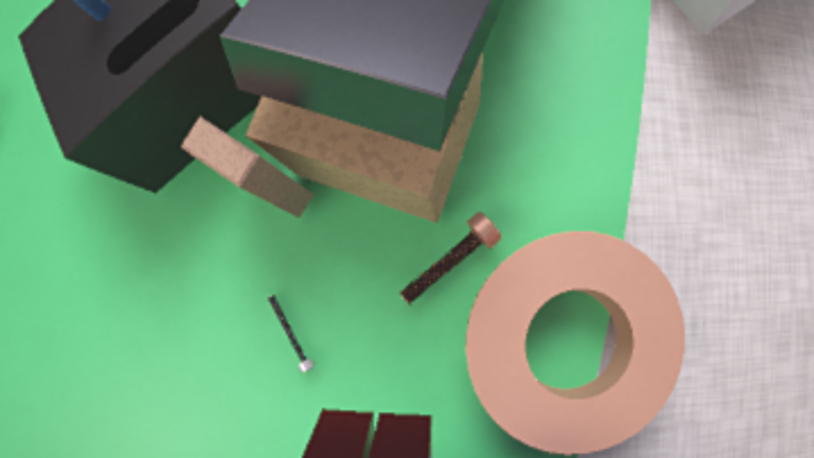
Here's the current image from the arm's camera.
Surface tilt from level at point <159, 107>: 90 deg
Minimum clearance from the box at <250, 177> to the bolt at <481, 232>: 0.04 m
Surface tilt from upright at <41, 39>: 90 deg
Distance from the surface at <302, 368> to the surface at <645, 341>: 0.10 m
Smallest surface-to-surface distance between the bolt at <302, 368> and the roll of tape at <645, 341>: 0.05 m
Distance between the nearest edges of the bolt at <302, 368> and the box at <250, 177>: 0.03 m
